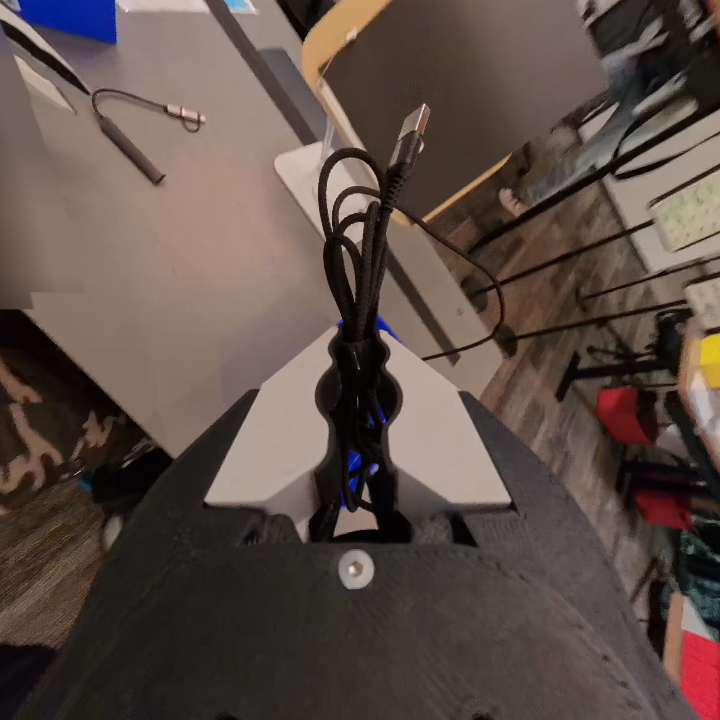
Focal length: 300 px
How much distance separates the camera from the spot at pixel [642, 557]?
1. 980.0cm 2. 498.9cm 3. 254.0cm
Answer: 3
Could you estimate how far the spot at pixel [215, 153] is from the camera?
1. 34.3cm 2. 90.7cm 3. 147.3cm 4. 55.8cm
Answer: 4
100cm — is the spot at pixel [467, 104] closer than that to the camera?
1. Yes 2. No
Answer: 1
